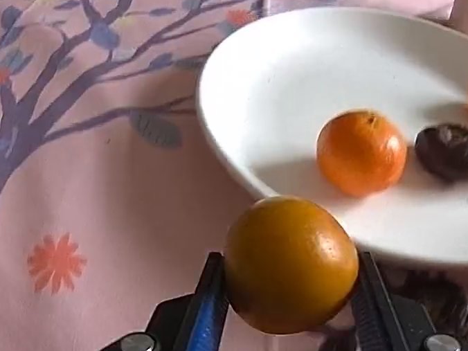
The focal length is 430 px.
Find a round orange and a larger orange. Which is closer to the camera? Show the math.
Round orange: at (361, 150), depth ≈ 20.5 cm
Larger orange: at (291, 262), depth ≈ 9.6 cm
Depths: 9.6 < 20.5
Closer: larger orange
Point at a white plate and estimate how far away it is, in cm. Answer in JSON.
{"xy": [284, 75], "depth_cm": 30.5}
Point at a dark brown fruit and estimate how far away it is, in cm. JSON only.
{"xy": [449, 150], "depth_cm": 23.6}
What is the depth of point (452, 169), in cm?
23.4
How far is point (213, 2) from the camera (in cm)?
40.3
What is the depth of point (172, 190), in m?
0.227
